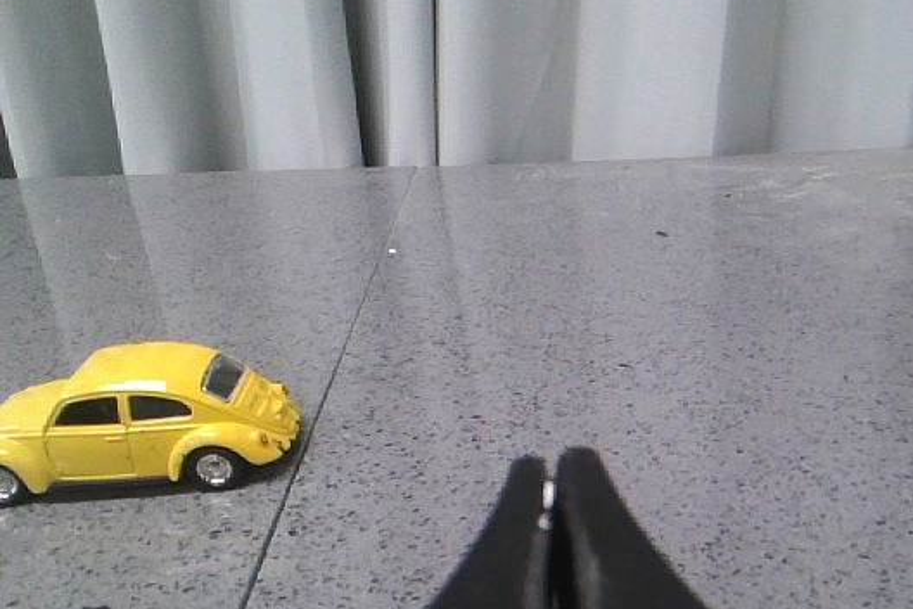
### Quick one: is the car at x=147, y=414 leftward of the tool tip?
Yes.

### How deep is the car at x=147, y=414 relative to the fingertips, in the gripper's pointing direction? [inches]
About 5.7 inches.

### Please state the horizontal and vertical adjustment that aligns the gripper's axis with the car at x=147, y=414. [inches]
5.2 inches to the left, 2.6 inches down.

